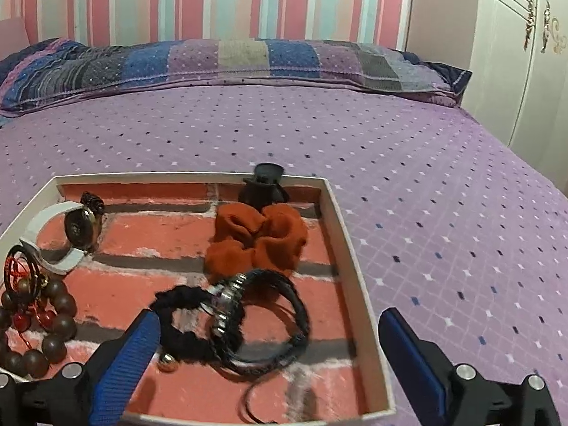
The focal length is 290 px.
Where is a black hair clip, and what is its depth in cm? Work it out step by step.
Location: (263, 183)
Opposite edges: (240, 191), (280, 183)
Size in pixels = sqrt((280 - 240)**2 + (191 - 183)**2) = 41 px
Actual size ~ 4.0 cm
Depth = focal length * actual size / size in pixels = 290 * 4.0 / 41 = 28.3 cm
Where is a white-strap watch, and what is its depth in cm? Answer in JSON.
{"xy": [78, 228], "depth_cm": 22.6}
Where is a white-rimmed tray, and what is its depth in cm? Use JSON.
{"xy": [360, 292], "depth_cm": 18.9}
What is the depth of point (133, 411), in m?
0.140
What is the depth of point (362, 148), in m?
0.451
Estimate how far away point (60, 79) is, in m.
0.742
